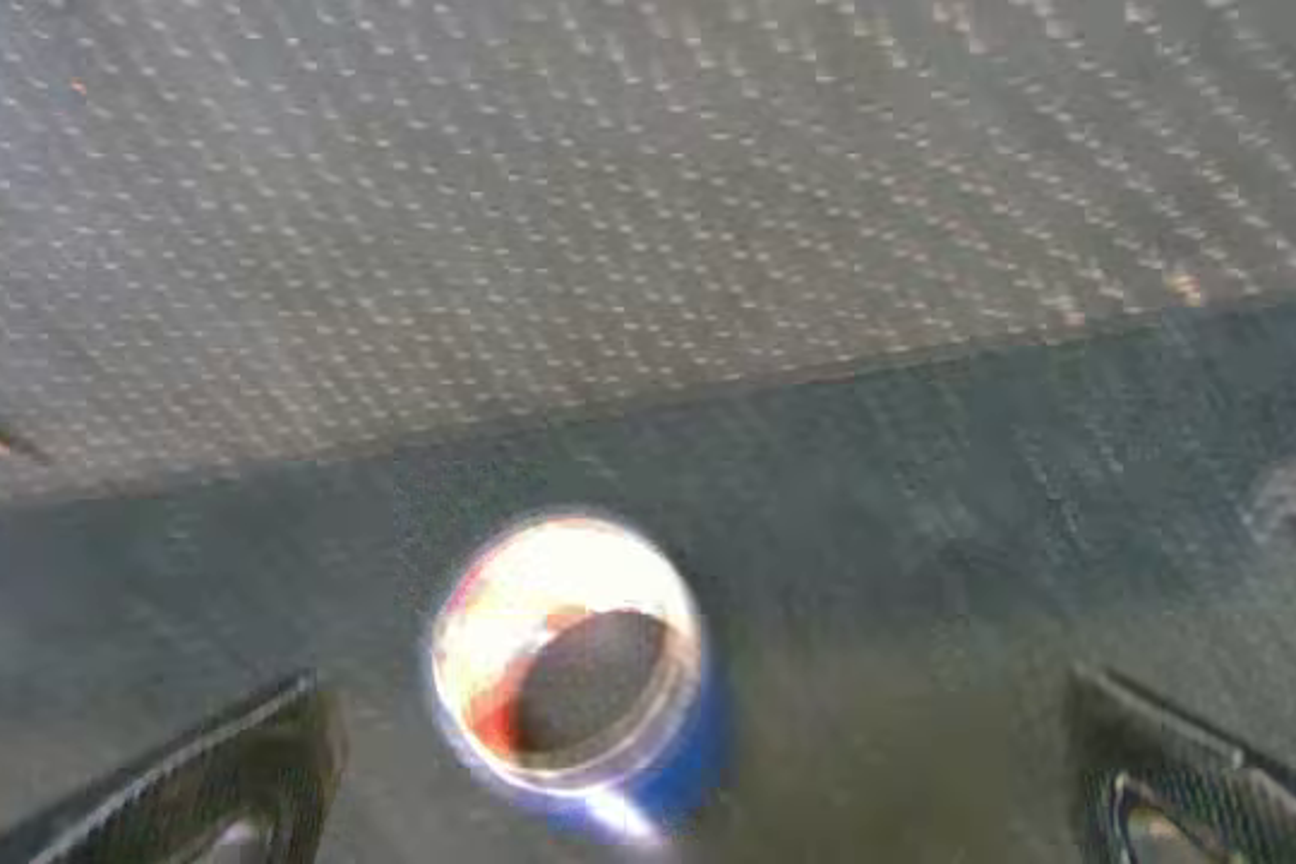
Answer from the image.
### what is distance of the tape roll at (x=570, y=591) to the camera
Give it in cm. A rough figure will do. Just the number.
31

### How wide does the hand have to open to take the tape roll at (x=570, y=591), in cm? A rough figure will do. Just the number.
11

